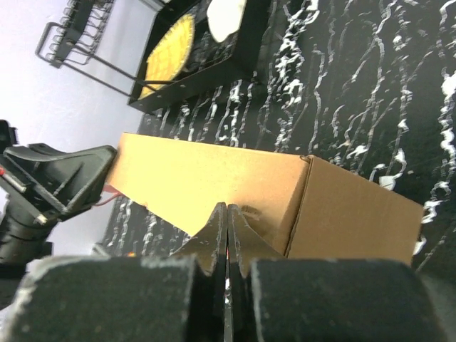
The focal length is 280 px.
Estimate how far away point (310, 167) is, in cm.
12.8
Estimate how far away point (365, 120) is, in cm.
30.6
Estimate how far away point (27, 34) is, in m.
0.640
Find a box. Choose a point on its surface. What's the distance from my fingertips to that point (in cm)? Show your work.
Where the fingertips would meet: at (227, 210), depth ≈ 14.9 cm
Box: at (312, 209), depth ≈ 13.2 cm
Forward = object depth − fingertip depth = 13.2 − 14.9 = -1.7 cm
Right of the fingertips ≈ 4.0 cm
Down from the fingertips ≈ -0.2 cm
Distance = √(forward² + right² + down²) = √((-1.7)² + 4.0² + (-0.2)²) = 4.4 cm
